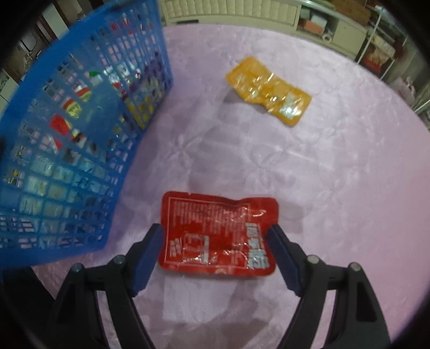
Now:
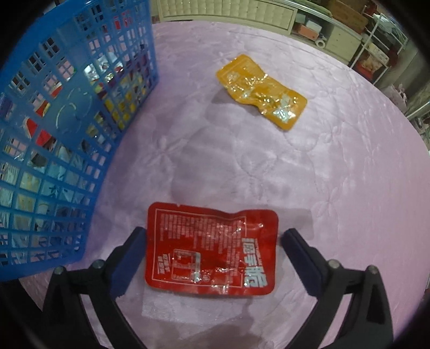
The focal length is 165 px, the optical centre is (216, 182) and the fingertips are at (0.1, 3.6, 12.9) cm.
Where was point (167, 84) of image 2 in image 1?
[181, 87]
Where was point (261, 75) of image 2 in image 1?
[267, 76]
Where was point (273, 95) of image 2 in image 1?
[279, 93]
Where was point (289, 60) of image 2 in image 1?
[294, 59]
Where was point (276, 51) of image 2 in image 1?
[281, 51]
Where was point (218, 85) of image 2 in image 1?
[228, 87]
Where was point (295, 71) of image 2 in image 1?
[300, 70]
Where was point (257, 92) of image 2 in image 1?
[264, 92]
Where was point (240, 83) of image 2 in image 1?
[248, 83]
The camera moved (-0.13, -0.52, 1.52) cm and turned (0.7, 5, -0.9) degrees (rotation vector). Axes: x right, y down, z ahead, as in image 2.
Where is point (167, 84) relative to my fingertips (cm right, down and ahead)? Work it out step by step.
Match in image 1: (181, 87)
Lens distortion: too large to triangulate
Estimated depth ≈ 14.1 cm
Right of the camera ≈ -5.0 cm
Down from the camera ≈ -10.0 cm
Offset = (right, down, depth) - fingertips = (-5.0, -10.0, 14.1) - (0.1, 3.6, 12.9) = (-5.1, -13.6, 1.2) cm
Would the fingertips close on that exact spot? no
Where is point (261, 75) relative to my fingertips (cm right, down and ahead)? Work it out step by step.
Match in image 1: (267, 76)
Lens distortion: too large to triangulate
Estimated depth ≈ 14.0 cm
Right of the camera ≈ 4.8 cm
Down from the camera ≈ -11.1 cm
Offset = (right, down, depth) - fingertips = (4.8, -11.1, 14.0) - (0.1, 3.6, 12.9) = (4.7, -14.7, 1.1) cm
Would the fingertips close on that exact spot? no
